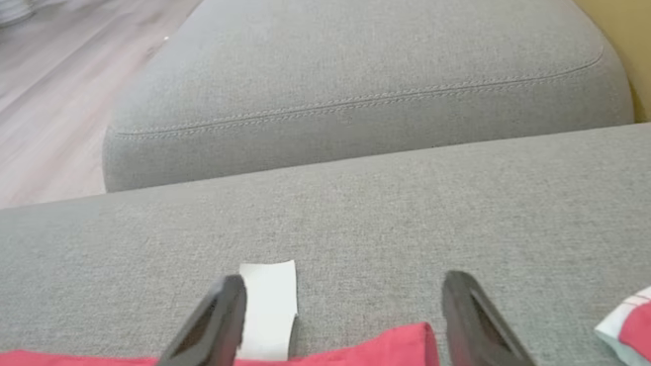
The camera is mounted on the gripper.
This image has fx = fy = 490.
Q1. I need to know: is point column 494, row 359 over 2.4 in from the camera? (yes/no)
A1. yes

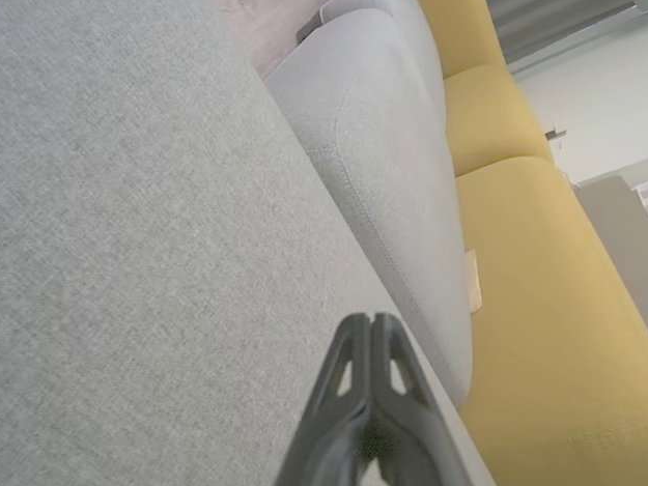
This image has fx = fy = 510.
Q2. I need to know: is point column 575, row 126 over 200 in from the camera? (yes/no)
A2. no

